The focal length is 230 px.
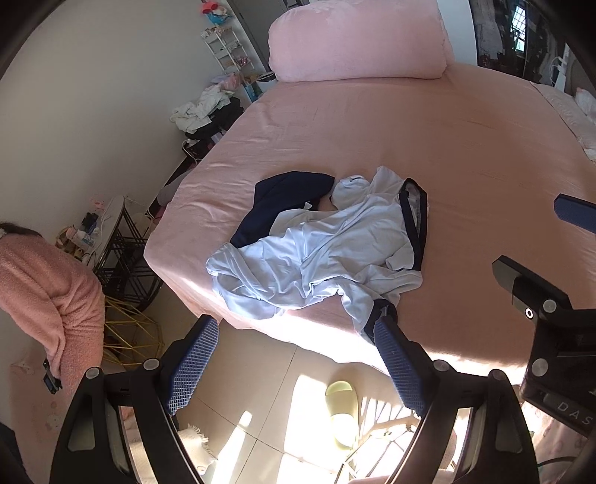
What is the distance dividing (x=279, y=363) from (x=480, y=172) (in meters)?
0.821

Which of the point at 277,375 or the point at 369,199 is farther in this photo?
the point at 277,375

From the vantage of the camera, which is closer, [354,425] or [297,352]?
[354,425]

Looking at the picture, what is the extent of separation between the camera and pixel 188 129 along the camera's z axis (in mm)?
1528

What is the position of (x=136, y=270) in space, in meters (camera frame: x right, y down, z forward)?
(-1.009, 0.097, 1.211)

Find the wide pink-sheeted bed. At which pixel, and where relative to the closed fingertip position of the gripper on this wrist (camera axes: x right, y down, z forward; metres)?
[466,149], offset (0.408, -0.287, 0.259)

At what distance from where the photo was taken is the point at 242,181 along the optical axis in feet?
1.870

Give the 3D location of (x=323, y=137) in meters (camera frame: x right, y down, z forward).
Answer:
(0.078, -0.322, 0.567)

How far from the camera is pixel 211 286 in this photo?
1.426 feet

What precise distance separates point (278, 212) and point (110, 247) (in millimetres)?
974

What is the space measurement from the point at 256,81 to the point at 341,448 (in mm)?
2742

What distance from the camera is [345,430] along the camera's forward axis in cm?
52.6

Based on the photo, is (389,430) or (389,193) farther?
(389,430)

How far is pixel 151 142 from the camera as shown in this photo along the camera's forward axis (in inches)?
55.85

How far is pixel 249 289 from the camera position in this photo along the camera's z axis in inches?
13.71

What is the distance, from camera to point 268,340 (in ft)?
2.635

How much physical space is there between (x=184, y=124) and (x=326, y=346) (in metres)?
1.929

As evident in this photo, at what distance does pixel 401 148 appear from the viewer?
45.4cm
